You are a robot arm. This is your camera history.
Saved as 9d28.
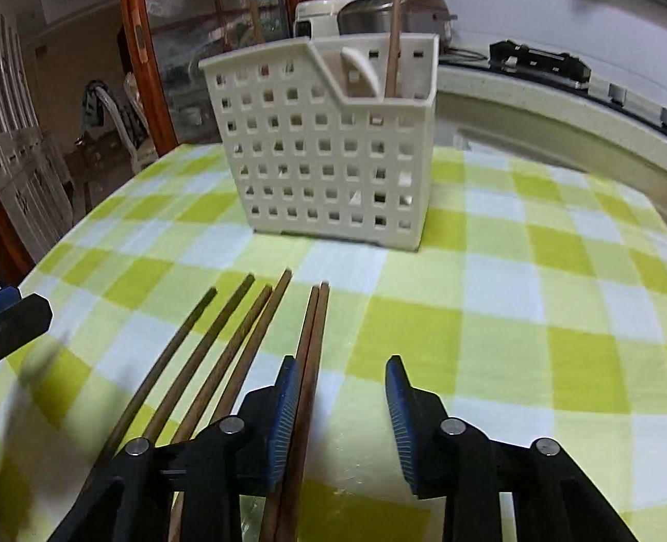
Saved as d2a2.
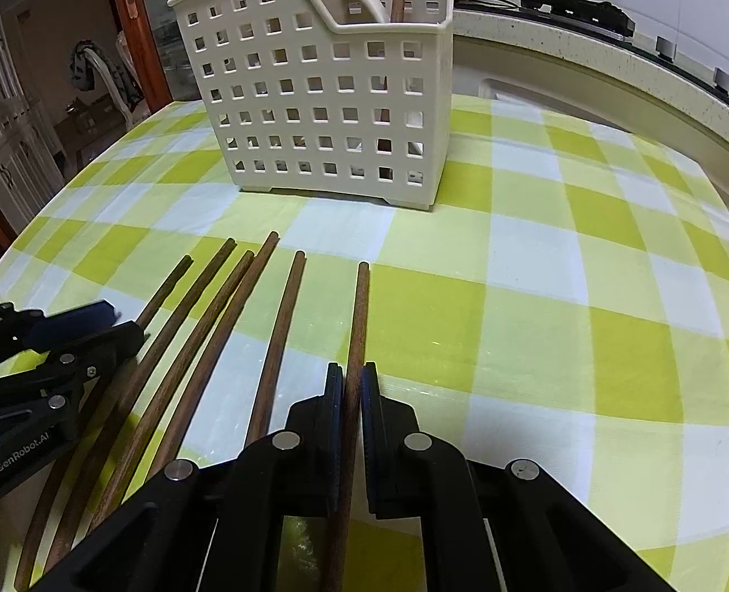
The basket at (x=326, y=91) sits 15.1 cm from the camera.
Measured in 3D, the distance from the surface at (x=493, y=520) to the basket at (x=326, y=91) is 18.6 cm.
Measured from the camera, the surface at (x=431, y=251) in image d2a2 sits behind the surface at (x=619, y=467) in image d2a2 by 8.0 cm.
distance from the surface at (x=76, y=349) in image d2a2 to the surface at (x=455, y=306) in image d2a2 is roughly 17.4 cm
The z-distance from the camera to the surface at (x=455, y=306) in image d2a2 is 15.3 cm.
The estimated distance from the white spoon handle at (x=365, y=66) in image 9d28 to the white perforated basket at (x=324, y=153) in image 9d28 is 8.1 cm.
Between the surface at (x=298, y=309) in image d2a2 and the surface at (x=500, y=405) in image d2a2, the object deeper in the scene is the surface at (x=298, y=309) in image d2a2.
